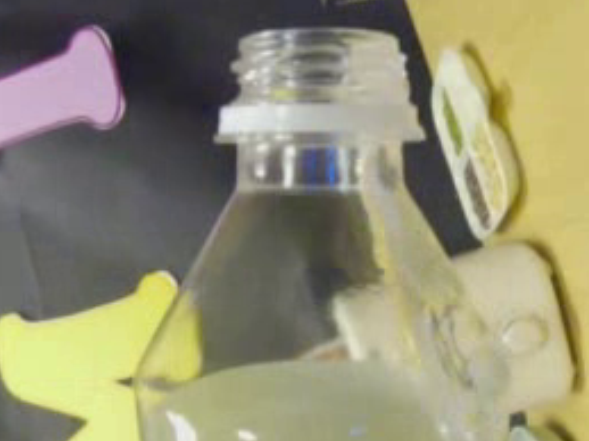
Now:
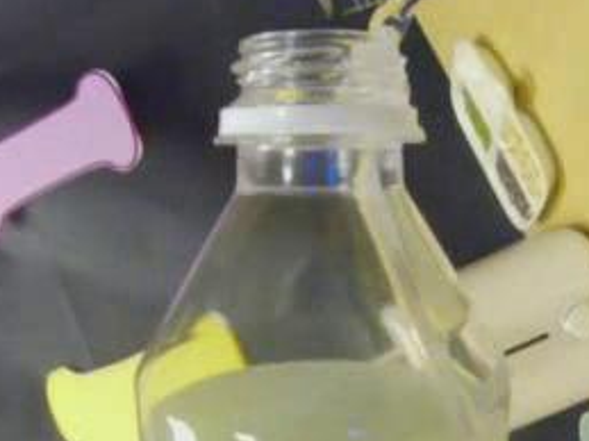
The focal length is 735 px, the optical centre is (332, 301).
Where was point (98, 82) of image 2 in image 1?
[92, 38]
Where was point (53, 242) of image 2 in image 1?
[22, 189]
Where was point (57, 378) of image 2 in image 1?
[7, 323]
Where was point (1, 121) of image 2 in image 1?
out of view
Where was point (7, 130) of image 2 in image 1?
out of view
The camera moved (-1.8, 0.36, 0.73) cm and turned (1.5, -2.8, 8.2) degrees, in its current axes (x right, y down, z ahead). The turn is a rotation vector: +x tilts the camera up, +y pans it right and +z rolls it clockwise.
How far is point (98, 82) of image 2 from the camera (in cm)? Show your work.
In image 1: (92, 38)
Lens distortion: too large to triangulate
Estimated depth ≈ 85.9 cm
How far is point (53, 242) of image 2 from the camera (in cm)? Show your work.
In image 1: (22, 189)
Lens distortion: too large to triangulate
Estimated depth ≈ 87.1 cm
